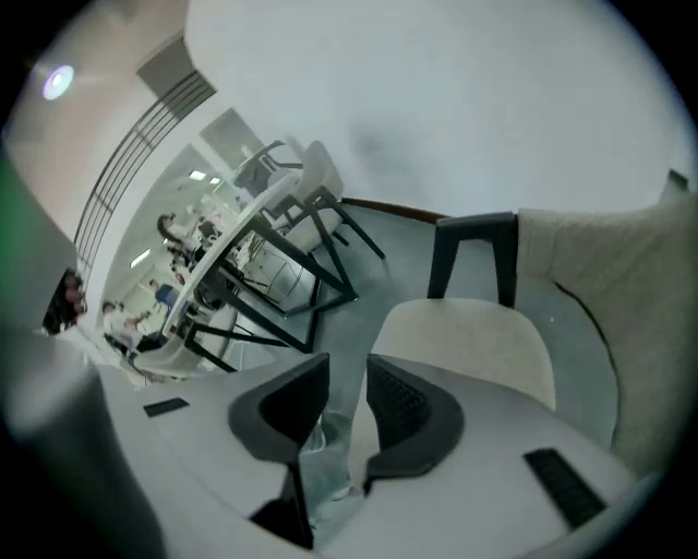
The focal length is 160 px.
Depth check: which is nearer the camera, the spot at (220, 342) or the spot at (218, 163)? It's the spot at (220, 342).
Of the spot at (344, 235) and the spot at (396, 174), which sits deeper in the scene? The spot at (344, 235) sits farther back.
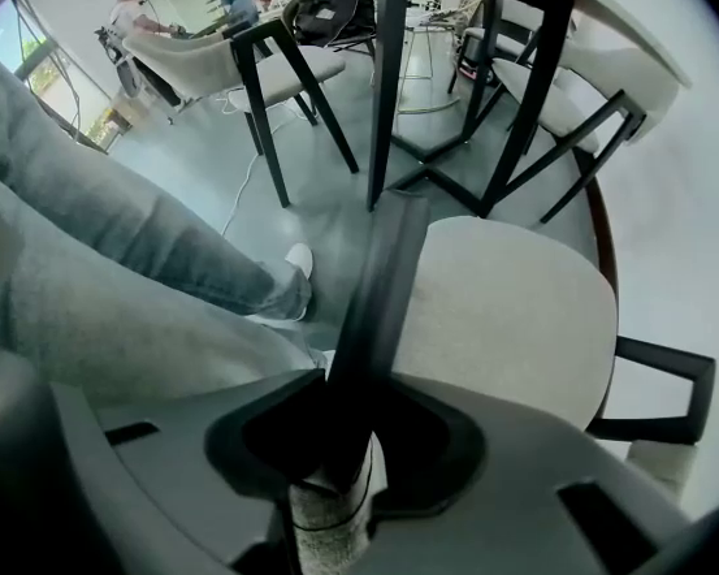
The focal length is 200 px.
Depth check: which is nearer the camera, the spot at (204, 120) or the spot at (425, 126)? It's the spot at (425, 126).
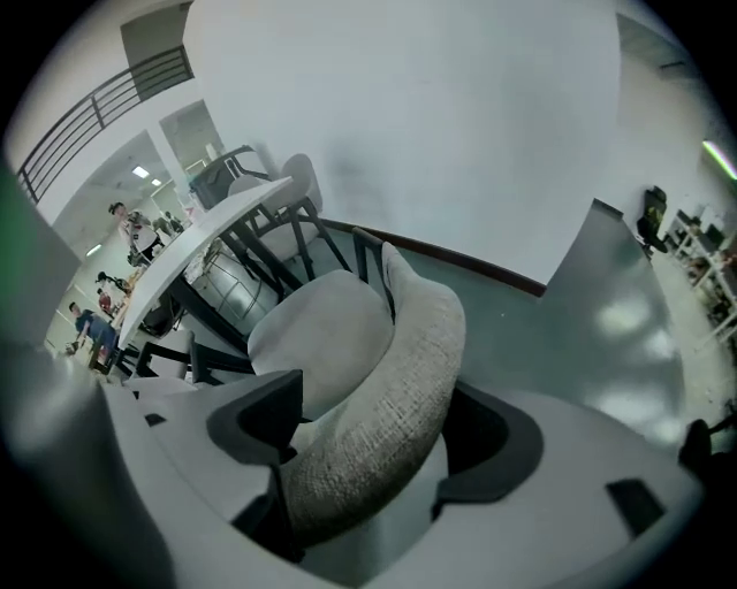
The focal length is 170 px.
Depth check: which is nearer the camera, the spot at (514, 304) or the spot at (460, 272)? It's the spot at (514, 304).
